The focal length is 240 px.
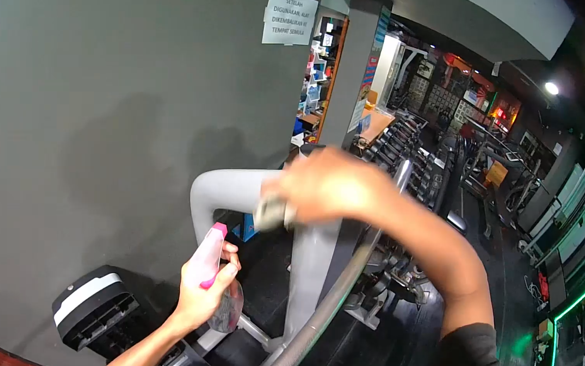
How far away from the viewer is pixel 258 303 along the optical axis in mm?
1440

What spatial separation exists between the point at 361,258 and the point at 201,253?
0.285 meters

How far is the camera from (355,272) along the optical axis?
0.374m

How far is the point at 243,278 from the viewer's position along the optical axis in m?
1.550

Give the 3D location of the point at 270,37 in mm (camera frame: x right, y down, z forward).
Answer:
(-60, -497, 697)

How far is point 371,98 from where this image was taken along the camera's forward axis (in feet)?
7.688

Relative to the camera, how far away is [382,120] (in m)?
2.209

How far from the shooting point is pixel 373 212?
21.0cm

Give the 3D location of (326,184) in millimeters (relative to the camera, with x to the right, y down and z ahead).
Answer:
(32, 1, 223)

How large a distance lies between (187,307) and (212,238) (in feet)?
0.324

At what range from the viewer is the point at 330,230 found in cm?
40.7

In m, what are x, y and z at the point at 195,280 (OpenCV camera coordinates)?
(-0.115, 0.115, 0.249)

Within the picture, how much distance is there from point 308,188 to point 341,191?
3.4 cm

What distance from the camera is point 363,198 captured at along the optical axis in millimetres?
210

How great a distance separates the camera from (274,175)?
0.275 metres
